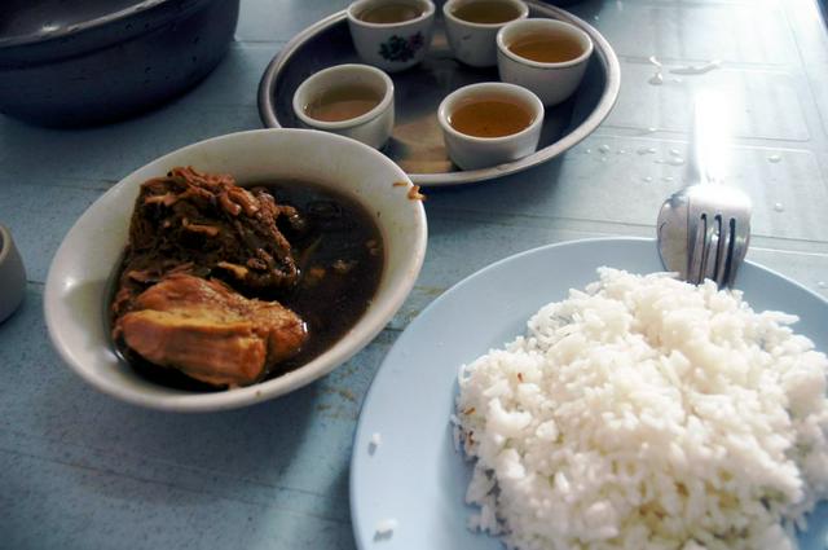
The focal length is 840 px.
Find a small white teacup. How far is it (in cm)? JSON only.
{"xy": [490, 124], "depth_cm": 47.0}
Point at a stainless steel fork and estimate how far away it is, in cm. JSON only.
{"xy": [705, 211], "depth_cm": 39.5}
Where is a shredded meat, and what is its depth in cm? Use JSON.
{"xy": [207, 280], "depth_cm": 35.2}
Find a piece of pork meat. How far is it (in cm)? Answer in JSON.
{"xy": [206, 236], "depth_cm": 36.2}
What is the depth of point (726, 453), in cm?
29.8
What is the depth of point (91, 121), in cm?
52.8
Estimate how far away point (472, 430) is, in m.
0.332
